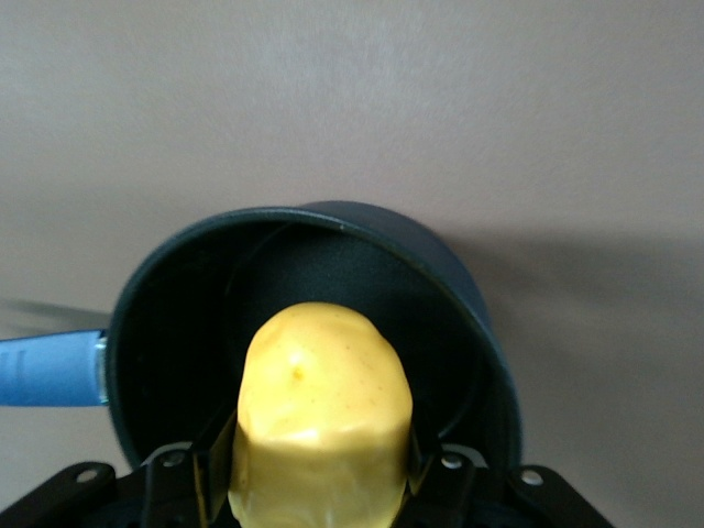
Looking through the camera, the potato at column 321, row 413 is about 13.1 cm away.
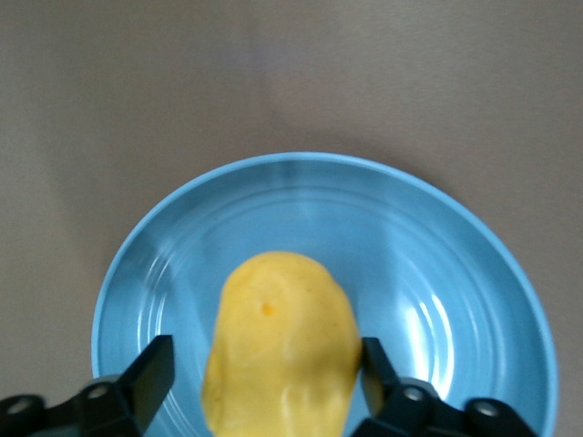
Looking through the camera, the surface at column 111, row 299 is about 16.1 cm away.
